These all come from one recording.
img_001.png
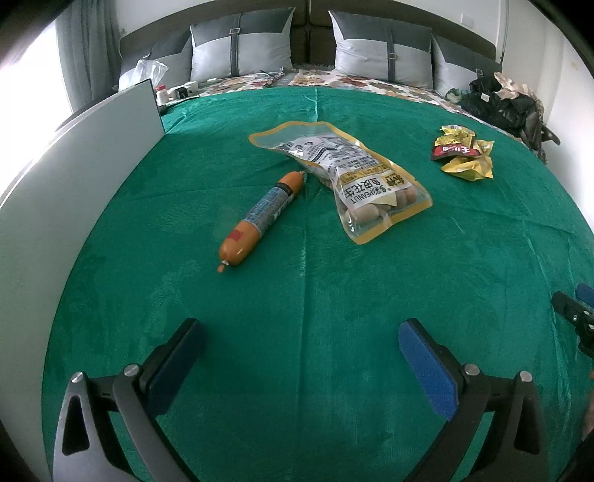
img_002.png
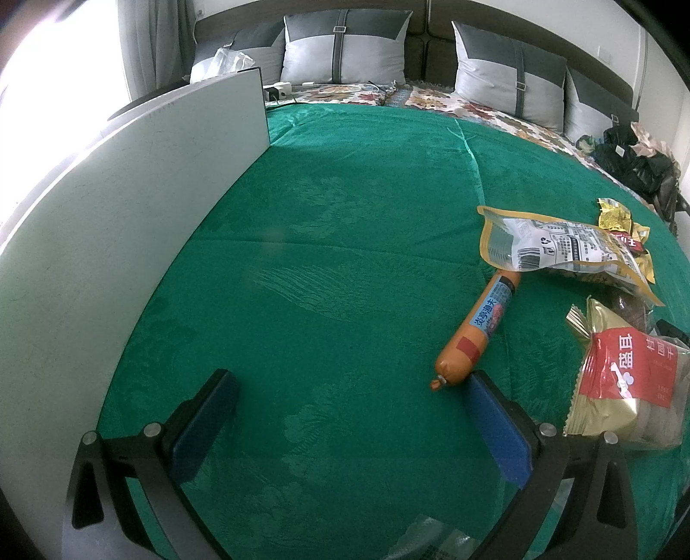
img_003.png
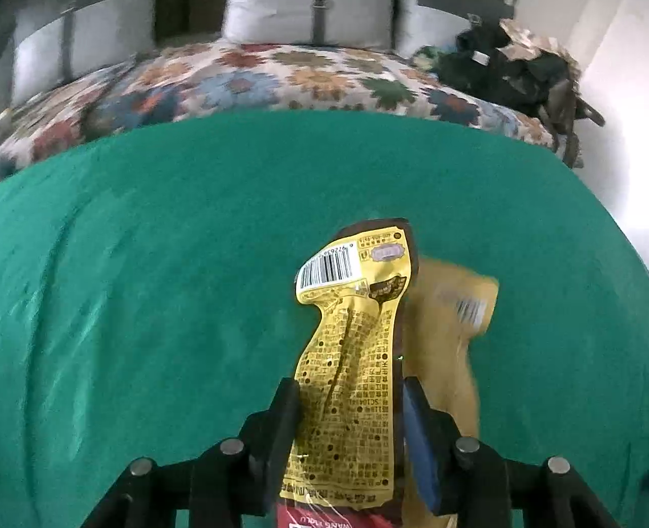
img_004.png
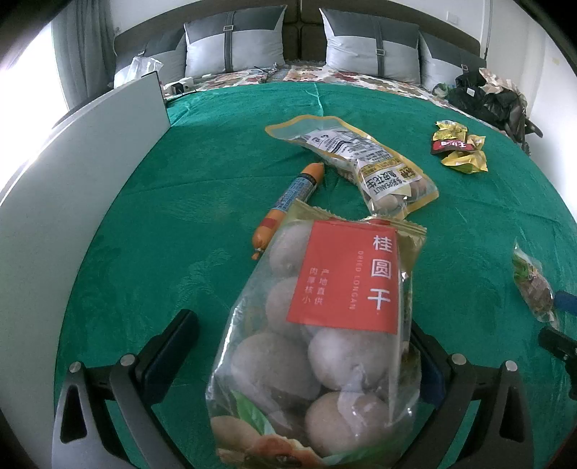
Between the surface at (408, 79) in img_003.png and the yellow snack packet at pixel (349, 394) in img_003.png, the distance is 830 mm.
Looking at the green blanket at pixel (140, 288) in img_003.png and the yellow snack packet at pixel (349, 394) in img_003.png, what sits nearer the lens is the yellow snack packet.
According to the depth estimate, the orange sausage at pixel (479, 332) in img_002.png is 108 mm from the camera.
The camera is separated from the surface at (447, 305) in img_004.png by 111 mm.
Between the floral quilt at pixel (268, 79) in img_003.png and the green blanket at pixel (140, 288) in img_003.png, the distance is 555 mm.
